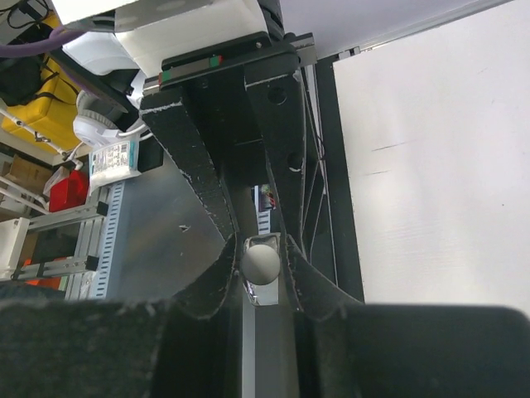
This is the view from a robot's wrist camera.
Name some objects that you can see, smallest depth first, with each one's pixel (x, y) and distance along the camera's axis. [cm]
white headphones: [94, 125], 68.5 cm
white plastic packet: [112, 162], 68.6 cm
cardboard box: [27, 251], 78.9 cm
black bag: [21, 82], 200.1 cm
red box: [71, 191], 201.2 cm
yellow box: [54, 118], 202.3 cm
cardboard box: [5, 214], 217.3 cm
white plastic packet: [61, 173], 219.4 cm
cardboard box: [33, 177], 226.2 cm

